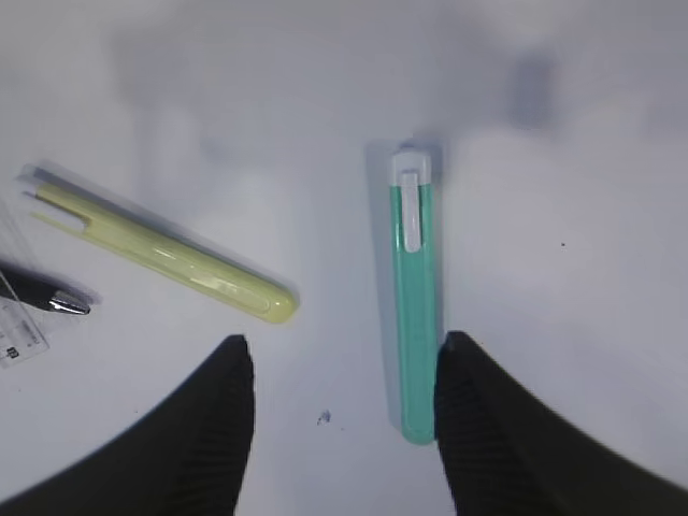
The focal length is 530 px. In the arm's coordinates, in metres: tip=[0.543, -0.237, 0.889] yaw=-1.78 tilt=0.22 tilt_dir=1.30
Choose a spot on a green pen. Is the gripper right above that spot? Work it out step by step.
Green pen: pixel (414, 312)
Going straight down, the gripper lands at: (386, 218)
Error right in the picture ≈ 0.013 m
Error up in the picture ≈ -0.037 m
Picture right, in the arm's axes = (cos(yaw), sin(yaw)) = (cos(-1.78), sin(-1.78)) = (-0.208, -0.978)
Picture up, in the arm's axes = (-sin(yaw), cos(yaw)) = (0.978, -0.208)
Move = error right × picture right + error up × picture up = 0.013 × (-0.208, -0.978) + (-0.037) × (0.978, -0.208) = (-0.039, -0.005) m
Target = tip + move = (0.543, -0.237) + (-0.039, -0.005) = (0.504, -0.242) m
Distance to move = √((-0.039)² + (-0.005)²) = 0.039 m
Lined up (within 0.02 m)? 0.039 ≥ 0.02, so no
